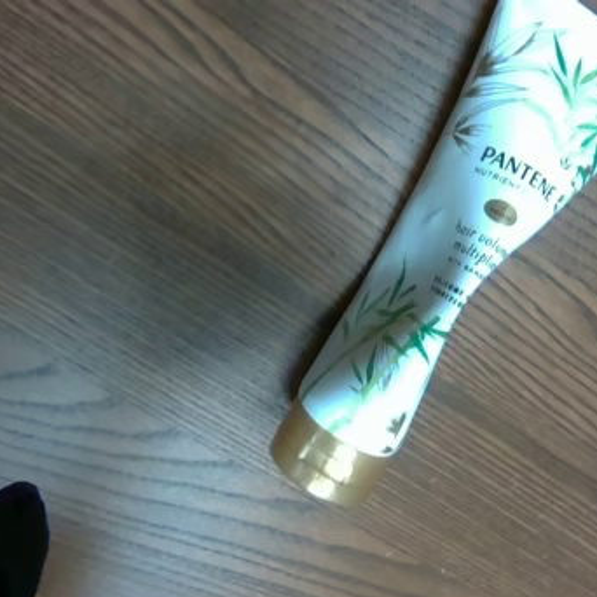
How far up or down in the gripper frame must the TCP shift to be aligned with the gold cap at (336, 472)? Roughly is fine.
8 cm down
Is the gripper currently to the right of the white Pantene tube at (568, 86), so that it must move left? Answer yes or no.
no
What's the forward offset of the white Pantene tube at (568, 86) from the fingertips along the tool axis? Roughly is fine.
15 cm
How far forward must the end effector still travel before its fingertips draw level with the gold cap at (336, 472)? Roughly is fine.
10 cm
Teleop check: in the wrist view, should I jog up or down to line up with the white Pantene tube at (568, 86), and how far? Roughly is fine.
6 cm up
